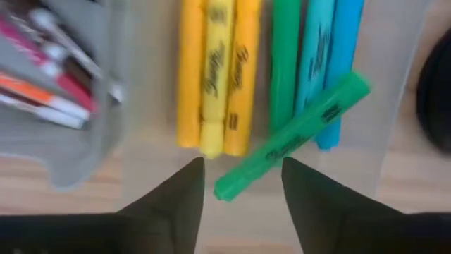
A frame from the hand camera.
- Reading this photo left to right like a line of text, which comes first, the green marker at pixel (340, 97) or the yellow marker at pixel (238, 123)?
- The yellow marker
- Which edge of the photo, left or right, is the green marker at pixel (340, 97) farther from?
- Left
